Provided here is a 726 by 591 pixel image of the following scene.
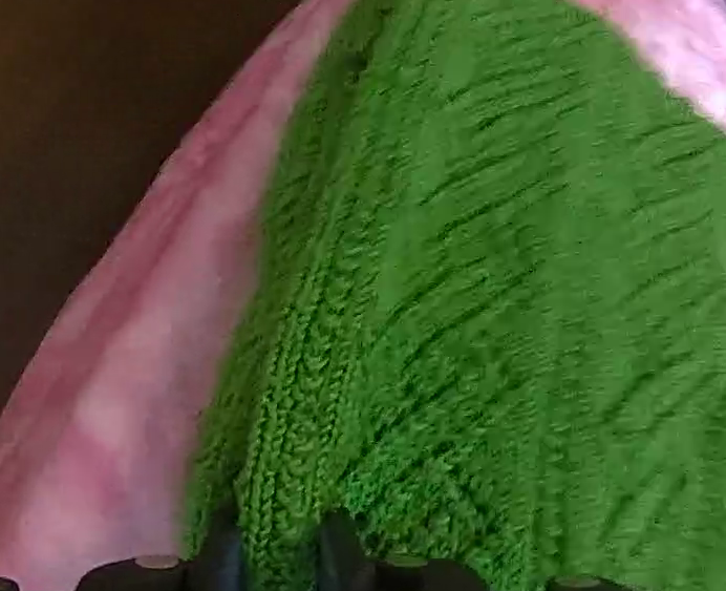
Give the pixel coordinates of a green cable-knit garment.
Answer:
(504, 255)

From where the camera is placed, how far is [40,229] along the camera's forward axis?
829 millimetres

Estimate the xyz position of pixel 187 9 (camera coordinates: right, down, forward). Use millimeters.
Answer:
(-239, -405, 1040)

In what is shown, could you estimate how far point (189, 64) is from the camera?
1009mm

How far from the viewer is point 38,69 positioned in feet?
2.922

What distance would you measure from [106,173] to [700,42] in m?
0.675

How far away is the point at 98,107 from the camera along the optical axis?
917mm

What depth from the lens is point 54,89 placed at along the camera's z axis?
2.932ft

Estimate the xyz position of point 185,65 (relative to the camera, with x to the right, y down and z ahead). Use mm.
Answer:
(-232, -310, 1006)

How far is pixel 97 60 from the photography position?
3.081 ft

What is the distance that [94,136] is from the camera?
90.3 cm

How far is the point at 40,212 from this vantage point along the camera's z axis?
32.87 inches

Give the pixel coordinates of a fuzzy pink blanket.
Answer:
(137, 340)
